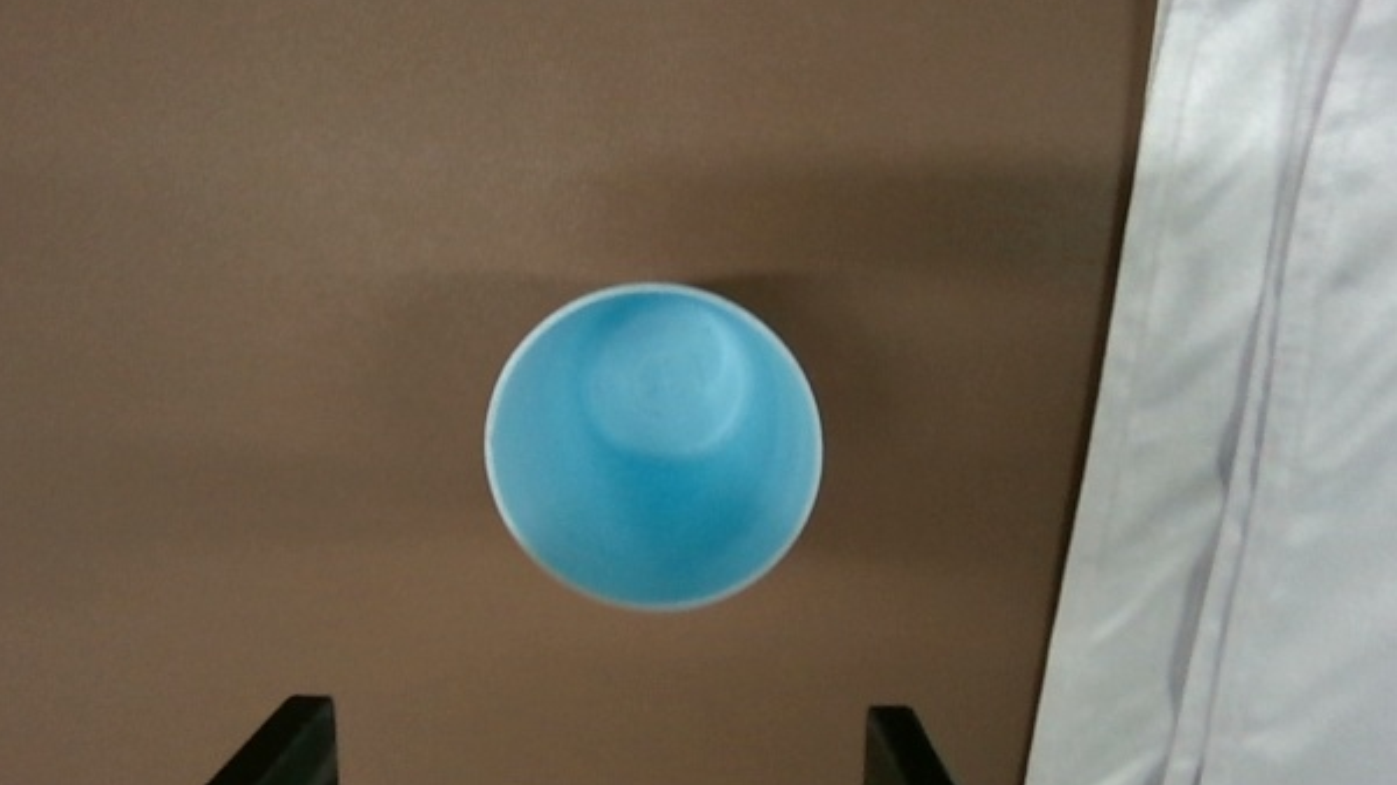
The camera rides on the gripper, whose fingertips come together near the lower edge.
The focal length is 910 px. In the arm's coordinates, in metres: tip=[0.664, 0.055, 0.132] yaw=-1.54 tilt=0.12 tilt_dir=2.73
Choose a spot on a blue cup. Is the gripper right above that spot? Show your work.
Blue cup: at (655, 432)
Spot straight below the gripper: (648, 515)
Error right in the image ≈ 0.003 m
Error up in the image ≈ 0.028 m
Image right, in the arm's axes = (cos(yaw), sin(yaw)) = (cos(-1.54), sin(-1.54)) = (0.031, -1.000)
Image up, in the arm's axes = (-sin(yaw), cos(yaw)) = (1.000, 0.031)
Move = error right × image right + error up × image up = 0.003 × (0.031, -1.000) + 0.028 × (1.000, 0.031) = (0.028, -0.002) m
Target = tip + move = (0.664, 0.055) + (0.028, -0.002) = (0.692, 0.053) m
Length of the move = √(0.028² + (-0.002)²) = 0.028 m
Lined up (within 0.02 m)? 0.028 ≥ 0.02, so no
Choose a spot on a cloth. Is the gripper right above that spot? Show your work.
Cloth: at (1218, 716)
Spot straight below the gripper: (648, 515)
Error right in the image ≈ 0.191 m
Error up in the image ≈ -0.071 m
Image right, in the arm's axes = (cos(yaw), sin(yaw)) = (cos(-1.54), sin(-1.54)) = (0.031, -1.000)
Image up, in the arm's axes = (-sin(yaw), cos(yaw)) = (1.000, 0.031)
Move = error right × image right + error up × image up = 0.191 × (0.031, -1.000) + (-0.071) × (1.000, 0.031) = (-0.065, -0.193) m
Target = tip + move = (0.664, 0.055) + (-0.065, -0.193) = (0.599, -0.138) m
Length of the move = √((-0.065)² + (-0.193)²) = 0.204 m
Lined up (within 0.02 m)? 0.204 ≥ 0.02, so no
